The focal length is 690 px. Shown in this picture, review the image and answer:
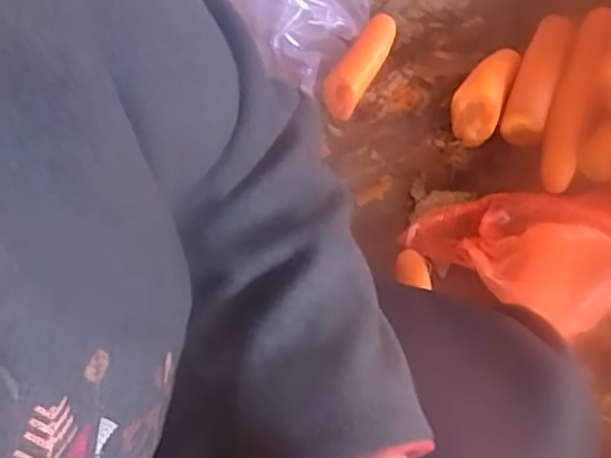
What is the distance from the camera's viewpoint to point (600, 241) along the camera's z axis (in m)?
0.489

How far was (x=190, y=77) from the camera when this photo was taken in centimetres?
27.4

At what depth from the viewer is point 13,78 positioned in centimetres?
19.5

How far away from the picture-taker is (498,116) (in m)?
0.614

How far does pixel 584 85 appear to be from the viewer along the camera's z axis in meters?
0.593

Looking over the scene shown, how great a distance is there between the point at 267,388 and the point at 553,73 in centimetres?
45.3

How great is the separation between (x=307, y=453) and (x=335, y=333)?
2.13 inches

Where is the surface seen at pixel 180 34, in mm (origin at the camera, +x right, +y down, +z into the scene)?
(-45, -71, 269)

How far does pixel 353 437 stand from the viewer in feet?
0.892

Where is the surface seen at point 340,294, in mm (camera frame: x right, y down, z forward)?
(17, 30, 314)

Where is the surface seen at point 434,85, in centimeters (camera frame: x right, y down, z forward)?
(12.6, -13.6, 67.2)

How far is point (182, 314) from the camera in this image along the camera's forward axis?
27.6cm

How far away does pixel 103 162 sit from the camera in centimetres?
22.1

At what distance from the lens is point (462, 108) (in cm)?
62.6

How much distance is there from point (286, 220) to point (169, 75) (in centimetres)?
9.2

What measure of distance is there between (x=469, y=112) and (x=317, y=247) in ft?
1.190
